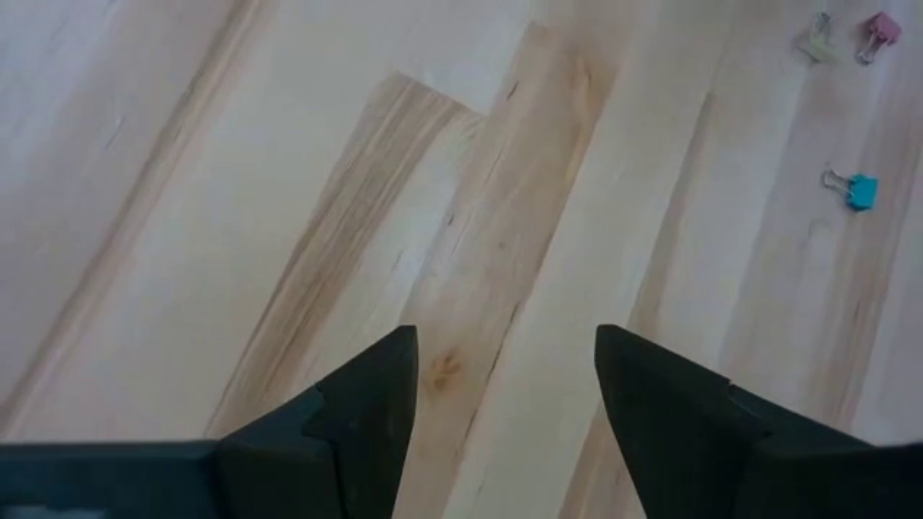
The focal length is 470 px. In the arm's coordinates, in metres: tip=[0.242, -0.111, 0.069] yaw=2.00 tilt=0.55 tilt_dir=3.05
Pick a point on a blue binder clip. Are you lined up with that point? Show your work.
Blue binder clip: at (857, 188)
Spot straight below the gripper: (439, 336)
Error right in the image ≈ 0.201 m
Error up in the image ≈ 0.070 m
Image right, in the arm's axes = (cos(yaw), sin(yaw)) = (cos(2.00), sin(2.00)) = (-0.416, 0.909)
Image up, in the arm's axes = (-sin(yaw), cos(yaw)) = (-0.909, -0.416)
Move = error right * image right + error up * image up = 0.201 * (-0.416, 0.909) + 0.070 * (-0.909, -0.416) = (-0.147, 0.154) m
Target = tip + move = (0.242, -0.111) + (-0.147, 0.154) = (0.095, 0.043) m
Distance to move = sqrt((-0.147)^2 + 0.154^2) = 0.213 m
Lined up (within 0.02 m)? 0.213 >= 0.02, so no
